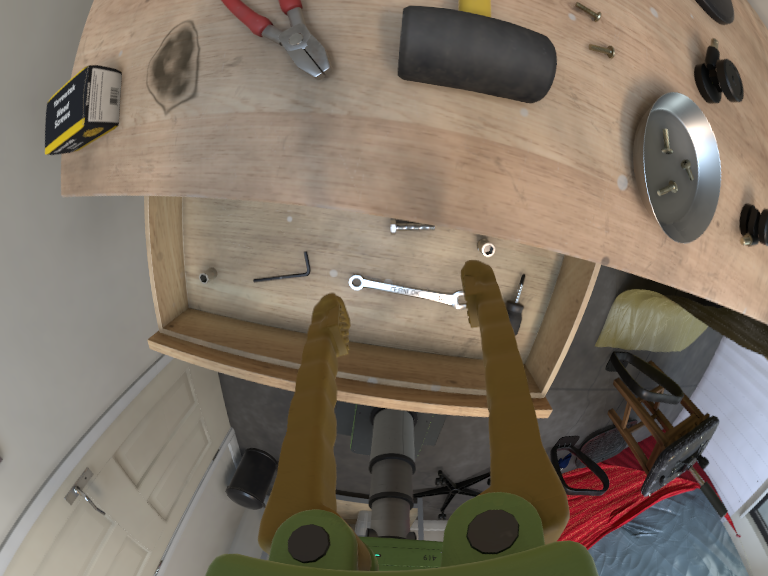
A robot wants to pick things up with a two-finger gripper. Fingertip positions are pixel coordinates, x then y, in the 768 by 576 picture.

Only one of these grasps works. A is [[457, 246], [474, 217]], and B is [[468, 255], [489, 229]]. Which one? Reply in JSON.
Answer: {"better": "B", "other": "misses"}

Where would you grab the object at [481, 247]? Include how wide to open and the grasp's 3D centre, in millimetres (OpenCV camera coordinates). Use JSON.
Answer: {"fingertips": [[474, 256], [492, 235]], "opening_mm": 38, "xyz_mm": [133, -56, 378]}

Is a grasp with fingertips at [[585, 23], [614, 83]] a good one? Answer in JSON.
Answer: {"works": false, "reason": "slips"}

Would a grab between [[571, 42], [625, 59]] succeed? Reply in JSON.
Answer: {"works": true}

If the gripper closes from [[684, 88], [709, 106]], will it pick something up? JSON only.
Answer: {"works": false, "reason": "misses"}

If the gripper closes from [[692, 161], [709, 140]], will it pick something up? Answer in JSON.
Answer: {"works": true}

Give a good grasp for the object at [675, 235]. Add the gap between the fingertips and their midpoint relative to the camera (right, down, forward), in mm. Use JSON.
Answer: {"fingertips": [[683, 204], [683, 249]], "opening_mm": 50, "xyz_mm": [321, -65, 194]}

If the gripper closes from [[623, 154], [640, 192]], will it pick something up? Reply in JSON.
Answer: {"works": false, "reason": "finger_hits_object"}

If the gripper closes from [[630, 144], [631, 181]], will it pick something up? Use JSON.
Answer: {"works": false, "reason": "too_narrow"}

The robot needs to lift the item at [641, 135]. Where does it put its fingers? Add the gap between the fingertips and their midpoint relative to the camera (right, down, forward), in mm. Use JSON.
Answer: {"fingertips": [[615, 153], [646, 160]], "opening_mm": 44, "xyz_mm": [220, -116, 179]}

